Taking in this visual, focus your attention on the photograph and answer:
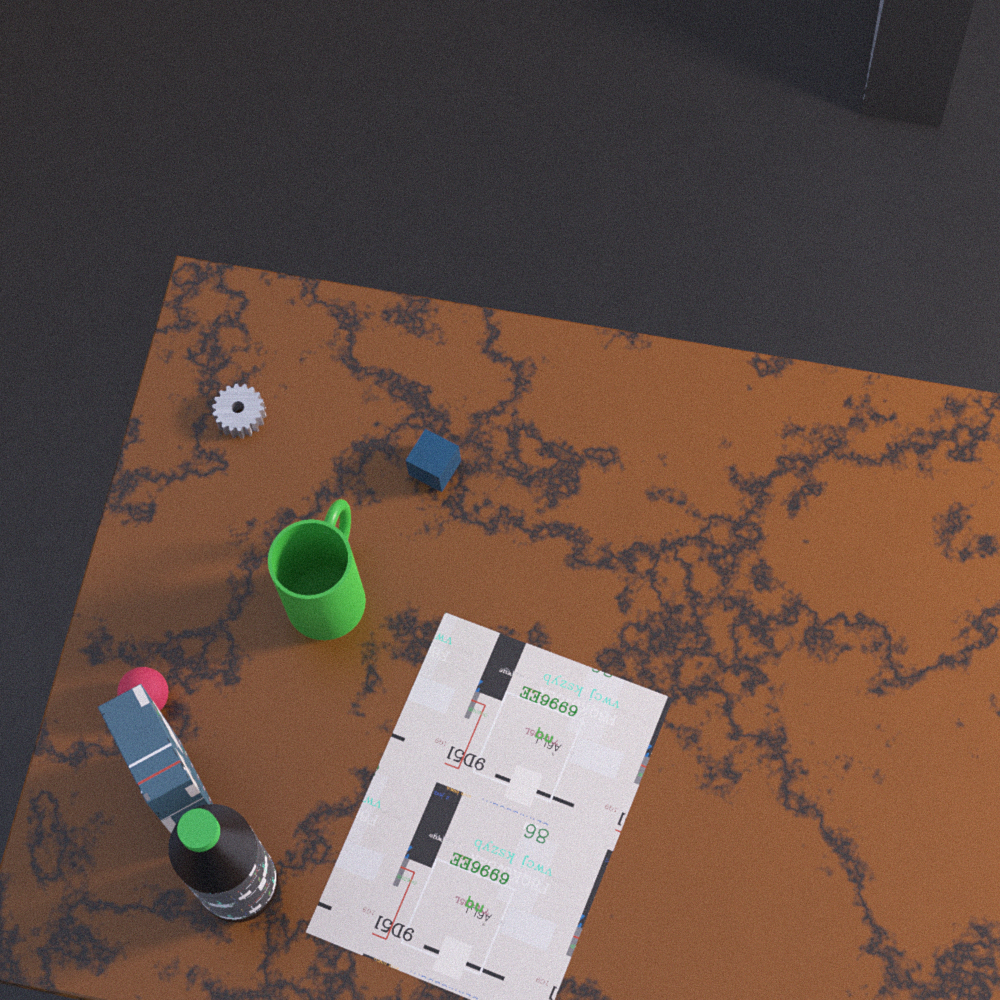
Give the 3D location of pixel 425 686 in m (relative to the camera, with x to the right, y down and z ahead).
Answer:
(-0.064, 0.159, 1.904)

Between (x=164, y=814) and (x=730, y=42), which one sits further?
(x=730, y=42)

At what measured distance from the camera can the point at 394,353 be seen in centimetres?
201.9

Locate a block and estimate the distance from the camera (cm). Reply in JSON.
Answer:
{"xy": [433, 460], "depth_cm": 194.3}

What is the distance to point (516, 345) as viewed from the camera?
2017 millimetres

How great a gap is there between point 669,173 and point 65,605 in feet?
3.304

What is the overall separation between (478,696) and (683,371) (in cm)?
35.2

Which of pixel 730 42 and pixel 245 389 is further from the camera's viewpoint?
pixel 730 42

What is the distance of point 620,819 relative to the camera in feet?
6.086

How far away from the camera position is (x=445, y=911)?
72.19 inches

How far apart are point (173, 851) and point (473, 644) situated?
34.1 centimetres

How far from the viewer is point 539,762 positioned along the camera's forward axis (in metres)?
1.876

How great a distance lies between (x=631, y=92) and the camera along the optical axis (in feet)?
10.243

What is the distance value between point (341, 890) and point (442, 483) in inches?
14.36

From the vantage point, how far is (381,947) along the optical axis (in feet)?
5.988

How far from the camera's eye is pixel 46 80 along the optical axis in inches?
124.86

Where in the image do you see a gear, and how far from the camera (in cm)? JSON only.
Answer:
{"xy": [241, 419], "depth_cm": 198.3}

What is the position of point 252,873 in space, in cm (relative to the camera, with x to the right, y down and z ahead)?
(-19.3, 29.1, 173.7)

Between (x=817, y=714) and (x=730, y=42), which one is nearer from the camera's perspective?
(x=817, y=714)
